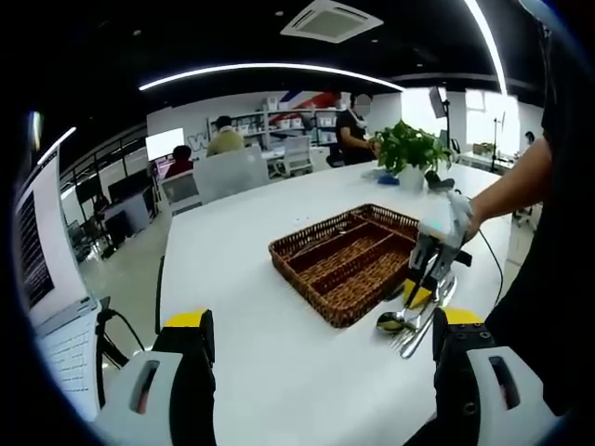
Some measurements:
Depth of pixel x=157, y=220 from the viewer?
Answer:
317.1 centimetres
How far away does pixel x=414, y=303 sit from the point where this was shot?
Answer:
29.6 centimetres
Give me the range from the camera to pixel x=211, y=274.
Answer:
42.5 centimetres
Compare pixel x=305, y=363 with pixel x=315, y=137: which one is closer to the camera?
Answer:
pixel x=305, y=363
what's the real distance pixel x=414, y=303 to pixel x=150, y=180
Answer:
504.5 centimetres
Estimate depth: pixel x=396, y=255.
Answer:
43.3 centimetres
From this vantage point, how far off is pixel x=150, y=180?
Answer:
318.2 centimetres
